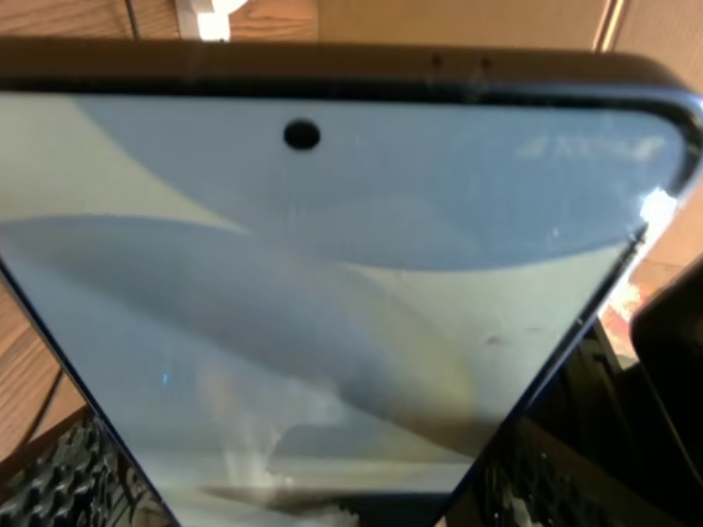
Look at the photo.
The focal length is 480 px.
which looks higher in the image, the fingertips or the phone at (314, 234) The phone at (314, 234) is higher in the image.
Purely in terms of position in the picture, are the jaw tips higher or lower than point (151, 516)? In the picture, the jaw tips appear higher than point (151, 516).
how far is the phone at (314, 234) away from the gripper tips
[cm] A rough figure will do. It measures 5 cm.
